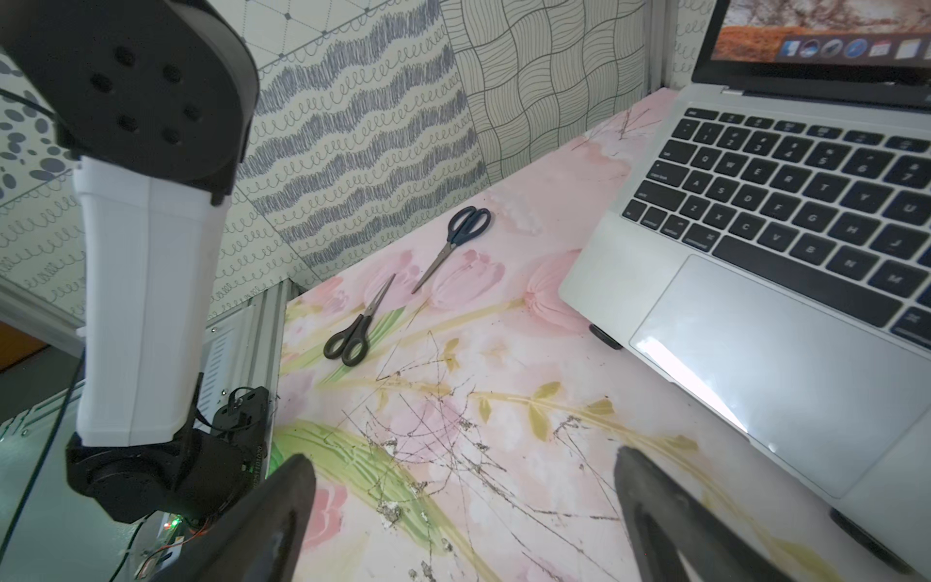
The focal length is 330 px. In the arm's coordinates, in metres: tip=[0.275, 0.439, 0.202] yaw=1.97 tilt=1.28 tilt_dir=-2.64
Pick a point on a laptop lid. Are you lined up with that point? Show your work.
Laptop lid: pixel (780, 47)
Spot straight below the gripper: (546, 569)
Offset right in the image ≈ 0.237 m
Offset up in the image ≈ 0.256 m
Image right, in the arm's axes = (cos(yaw), sin(yaw)) = (cos(1.97), sin(1.97)) = (-0.389, 0.921)
Image up, in the arm's axes = (-sin(yaw), cos(yaw)) = (-0.921, -0.389)
Move = offset right × image right + offset up × image up = 0.237 × (-0.389, 0.921) + 0.256 × (-0.921, -0.389) = (-0.328, 0.119) m
Goal = tip + move = (0.275, 0.439) + (-0.328, 0.119) = (-0.053, 0.558) m
Length of the move = √((-0.328)² + 0.119²) = 0.349 m
Lined up (within 0.02 m)? 0.349 ≥ 0.02, so no
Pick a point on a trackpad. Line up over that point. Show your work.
Trackpad: pixel (822, 391)
Spot straight below the gripper: (546, 569)
Offset right in the image ≈ 0.186 m
Offset up in the image ≈ 0.070 m
Image right, in the arm's axes = (cos(yaw), sin(yaw)) = (cos(1.97), sin(1.97)) = (-0.389, 0.921)
Image up, in the arm's axes = (-sin(yaw), cos(yaw)) = (-0.921, -0.389)
Move = offset right × image right + offset up × image up = 0.186 × (-0.389, 0.921) + 0.070 × (-0.921, -0.389) = (-0.137, 0.144) m
Goal = tip + move = (0.275, 0.439) + (-0.137, 0.144) = (0.138, 0.583) m
Length of the move = √((-0.137)² + 0.144²) = 0.199 m
Lined up before the move (within 0.02 m)? 0.199 ≥ 0.02, so no
